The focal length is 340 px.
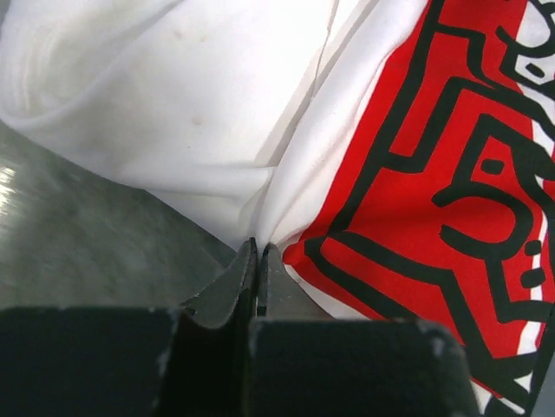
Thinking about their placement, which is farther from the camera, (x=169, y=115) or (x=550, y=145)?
(x=550, y=145)

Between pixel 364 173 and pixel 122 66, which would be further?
pixel 364 173

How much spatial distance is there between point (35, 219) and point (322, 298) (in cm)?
10.6

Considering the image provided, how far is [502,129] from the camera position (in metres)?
0.152

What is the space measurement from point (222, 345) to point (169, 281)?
3.95 inches

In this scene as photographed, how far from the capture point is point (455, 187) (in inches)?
5.79

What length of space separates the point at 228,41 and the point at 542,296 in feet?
0.546

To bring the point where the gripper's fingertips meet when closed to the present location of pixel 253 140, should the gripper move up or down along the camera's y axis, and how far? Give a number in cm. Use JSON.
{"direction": "up", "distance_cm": 4.7}

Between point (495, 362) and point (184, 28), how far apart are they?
17.7 centimetres

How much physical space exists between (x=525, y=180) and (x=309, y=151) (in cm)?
10.0

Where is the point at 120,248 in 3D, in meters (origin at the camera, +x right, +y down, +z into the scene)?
(-0.059, 0.014, 0.128)

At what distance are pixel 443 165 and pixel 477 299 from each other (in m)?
0.057

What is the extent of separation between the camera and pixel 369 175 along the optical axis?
0.473 feet

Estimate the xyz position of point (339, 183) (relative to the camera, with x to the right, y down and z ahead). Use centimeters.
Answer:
(2.7, -1.1, 14.3)

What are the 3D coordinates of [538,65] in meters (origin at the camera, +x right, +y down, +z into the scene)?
(0.132, -0.073, 0.168)

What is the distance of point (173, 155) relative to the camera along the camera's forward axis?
0.419ft

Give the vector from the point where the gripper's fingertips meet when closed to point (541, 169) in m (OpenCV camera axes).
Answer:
(0.126, -0.036, 0.003)

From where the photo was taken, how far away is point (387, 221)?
0.463ft

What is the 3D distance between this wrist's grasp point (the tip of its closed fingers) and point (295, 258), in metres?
0.019

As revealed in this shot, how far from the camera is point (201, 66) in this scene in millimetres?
130

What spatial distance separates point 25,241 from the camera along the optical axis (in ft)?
0.368

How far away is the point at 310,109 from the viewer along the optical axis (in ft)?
0.459

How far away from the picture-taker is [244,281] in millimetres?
99

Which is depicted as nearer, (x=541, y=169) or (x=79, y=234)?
(x=79, y=234)

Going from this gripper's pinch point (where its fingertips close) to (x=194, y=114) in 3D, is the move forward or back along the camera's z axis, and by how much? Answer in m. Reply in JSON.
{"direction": "back", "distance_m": 0.019}
